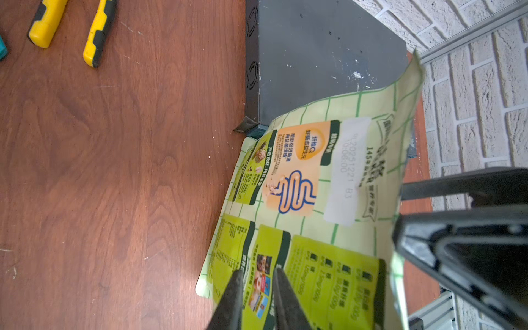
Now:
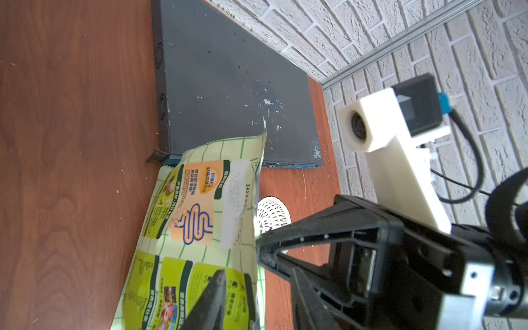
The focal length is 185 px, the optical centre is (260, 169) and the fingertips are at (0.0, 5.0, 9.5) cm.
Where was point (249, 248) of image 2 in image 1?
[386, 223]
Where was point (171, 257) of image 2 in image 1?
[267, 225]
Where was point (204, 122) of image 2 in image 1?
[292, 93]
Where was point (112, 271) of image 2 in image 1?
[201, 230]
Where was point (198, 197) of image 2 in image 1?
[297, 164]
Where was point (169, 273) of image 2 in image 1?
[266, 241]
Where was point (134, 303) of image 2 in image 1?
[225, 264]
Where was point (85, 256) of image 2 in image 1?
[182, 212]
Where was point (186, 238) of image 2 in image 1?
[281, 207]
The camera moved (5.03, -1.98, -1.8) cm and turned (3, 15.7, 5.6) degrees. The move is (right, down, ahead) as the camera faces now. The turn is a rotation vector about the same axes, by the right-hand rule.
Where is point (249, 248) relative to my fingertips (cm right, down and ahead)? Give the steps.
In image 1: (386, 223)
Lens distortion: small
Without the rotation = (386, 223) rotated by (-3, -15.7, -5.6) degrees = (328, 217)
Parallax in x = 328 - 249 = 79 px
Pixels from centre = 328 - 260 = 68 px
Depth = (focal length * move right - pixels from centre * move ahead) / parallax = (185 * 5.03 - 68 * (-1.8)) / 79 = (930.55 - (-122.4)) / 79 = 1052.95 / 79 = 13.3 cm
Right of the camera ≈ -0.8 cm
Down from the camera ≈ 5.2 cm
From the fingertips = (right, down, depth) - fingertips = (-0.8, 5.2, 13.3) - (0.0, 5.0, 9.5) = (-0.8, 0.2, 3.8) cm
Between the fingers? no
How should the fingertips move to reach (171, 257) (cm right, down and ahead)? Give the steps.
In image 1: (267, 225)
Lens distortion: small
Without the rotation = (267, 225) rotated by (-3, -15.7, -5.6) degrees = (221, 239)
Parallax in x = 221 - 171 = 50 px
Pixels from centre = 221 - 260 = -39 px
Depth = (focal length * move right - pixels from centre * move ahead) / parallax = (185 * 5.03 - (-39) * (-1.8)) / 50 = (930.55 - 70.2) / 50 = 860.35 / 50 = 17.2 cm
Right of the camera ≈ -8.2 cm
Down from the camera ≈ 7.6 cm
From the fingertips = (right, down, depth) - fingertips = (-8.2, 7.6, 17.2) - (0.0, 5.0, 9.5) = (-8.2, 2.6, 7.7) cm
Between the fingers? no
